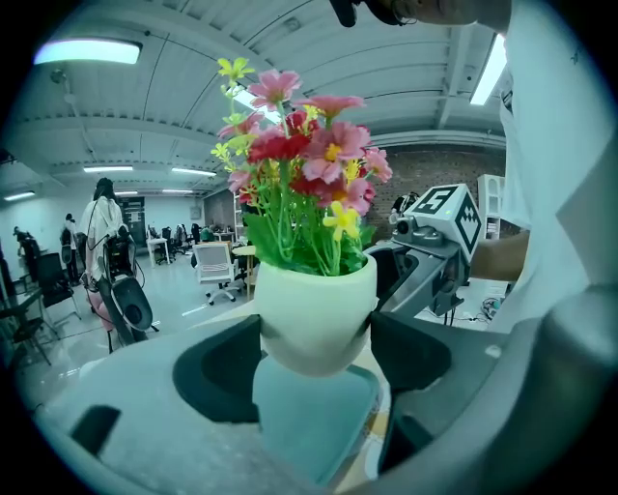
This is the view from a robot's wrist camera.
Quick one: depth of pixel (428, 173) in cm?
206 cm
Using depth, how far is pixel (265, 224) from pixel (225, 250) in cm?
196 cm
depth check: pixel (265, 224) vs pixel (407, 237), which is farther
pixel (407, 237)
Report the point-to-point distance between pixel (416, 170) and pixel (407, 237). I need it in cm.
298 cm
